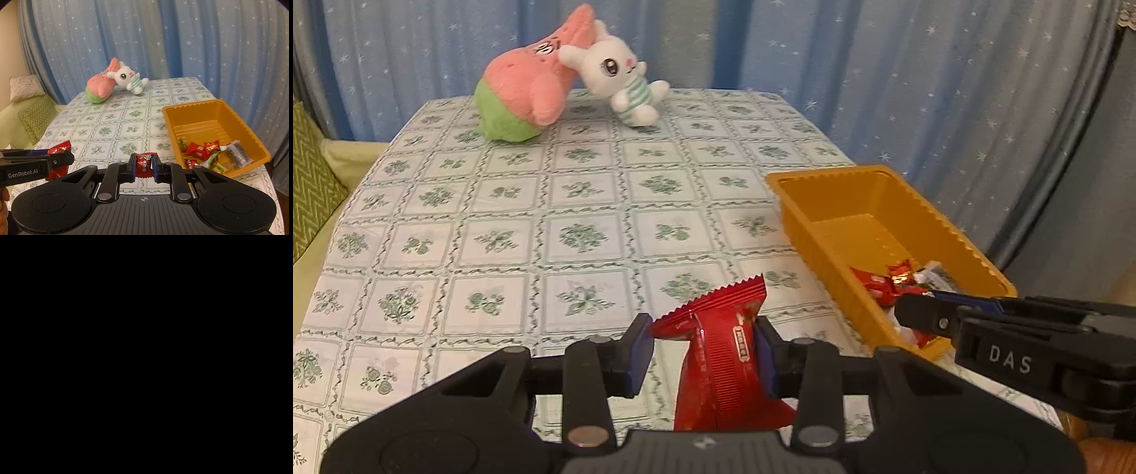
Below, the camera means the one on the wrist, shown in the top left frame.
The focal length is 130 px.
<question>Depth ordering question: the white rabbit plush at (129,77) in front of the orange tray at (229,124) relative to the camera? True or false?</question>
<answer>False</answer>
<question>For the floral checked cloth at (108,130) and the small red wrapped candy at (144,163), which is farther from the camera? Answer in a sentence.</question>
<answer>Between the small red wrapped candy at (144,163) and the floral checked cloth at (108,130), the one that lies farther from the camera is the floral checked cloth.</answer>
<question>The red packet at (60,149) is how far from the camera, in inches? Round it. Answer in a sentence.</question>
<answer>The red packet at (60,149) is at a depth of 6 inches.</answer>
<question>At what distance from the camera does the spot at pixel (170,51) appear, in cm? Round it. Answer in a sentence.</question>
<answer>The camera sees the spot at pixel (170,51) at a depth of 77 centimetres.</answer>
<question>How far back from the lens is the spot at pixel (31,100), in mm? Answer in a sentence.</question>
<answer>From where the picture was taken, the spot at pixel (31,100) is about 1040 millimetres away.</answer>
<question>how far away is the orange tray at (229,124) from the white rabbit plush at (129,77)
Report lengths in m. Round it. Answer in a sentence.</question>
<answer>As the crow flies, the white rabbit plush at (129,77) to the orange tray at (229,124) is 0.48 metres.</answer>
